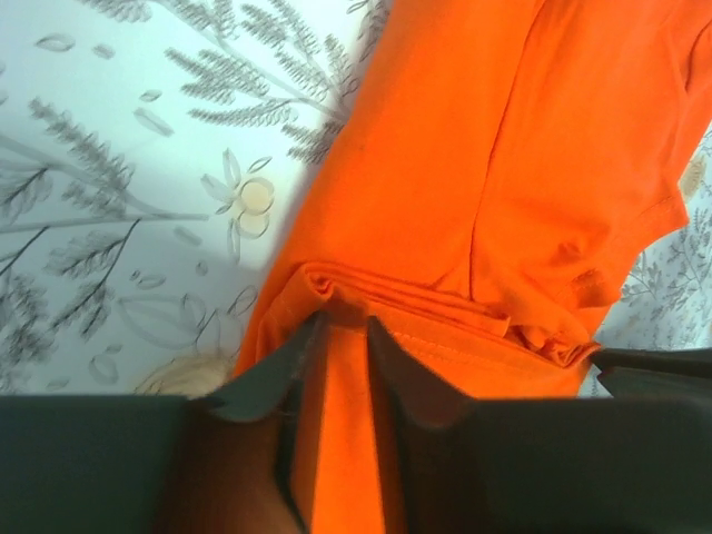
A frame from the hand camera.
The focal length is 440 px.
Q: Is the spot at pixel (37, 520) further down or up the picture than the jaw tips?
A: down
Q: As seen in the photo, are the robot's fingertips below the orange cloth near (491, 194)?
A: yes
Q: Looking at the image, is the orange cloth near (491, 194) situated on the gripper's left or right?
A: right
